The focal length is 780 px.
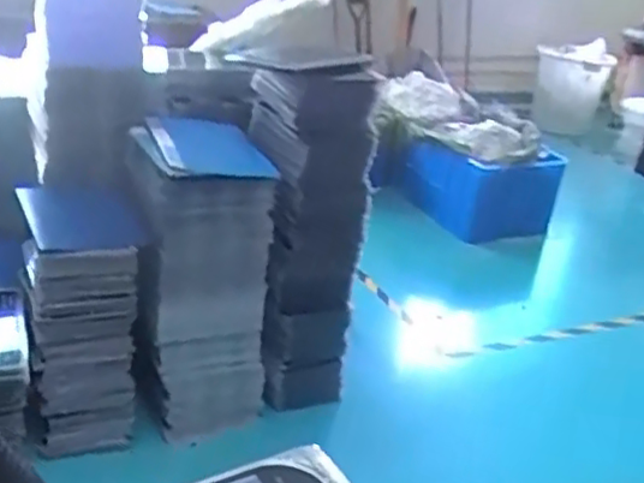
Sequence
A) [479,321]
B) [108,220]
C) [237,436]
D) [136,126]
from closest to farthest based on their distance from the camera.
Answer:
[108,220], [136,126], [237,436], [479,321]

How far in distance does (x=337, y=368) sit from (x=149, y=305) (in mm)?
550

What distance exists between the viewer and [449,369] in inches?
101.27

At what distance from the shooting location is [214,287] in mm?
1742

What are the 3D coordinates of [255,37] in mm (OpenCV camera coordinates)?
(-158, -481, 1833)

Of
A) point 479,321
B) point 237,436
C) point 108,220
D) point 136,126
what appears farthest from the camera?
point 479,321

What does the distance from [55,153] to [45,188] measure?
0.319ft

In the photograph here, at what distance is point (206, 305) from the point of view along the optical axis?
5.696ft

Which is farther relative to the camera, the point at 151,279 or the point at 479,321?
the point at 479,321

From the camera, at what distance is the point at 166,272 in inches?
67.03

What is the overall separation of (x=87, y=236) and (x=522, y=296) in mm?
1594

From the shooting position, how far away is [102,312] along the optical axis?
5.673ft

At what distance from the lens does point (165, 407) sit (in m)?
1.850

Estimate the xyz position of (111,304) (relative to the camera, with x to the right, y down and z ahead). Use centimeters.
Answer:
(-46.6, 13.9, 171.2)

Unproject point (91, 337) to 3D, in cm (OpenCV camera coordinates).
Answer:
(-52.5, 21.8, 176.8)

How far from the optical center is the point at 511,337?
2571mm

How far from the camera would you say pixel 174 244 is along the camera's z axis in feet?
5.593

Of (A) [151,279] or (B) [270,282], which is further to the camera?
(B) [270,282]

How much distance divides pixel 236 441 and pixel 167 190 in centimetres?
71.4

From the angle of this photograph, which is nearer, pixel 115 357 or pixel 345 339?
pixel 115 357

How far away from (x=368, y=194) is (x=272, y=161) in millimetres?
266

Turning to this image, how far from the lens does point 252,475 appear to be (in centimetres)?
80.9

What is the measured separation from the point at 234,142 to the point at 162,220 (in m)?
0.253
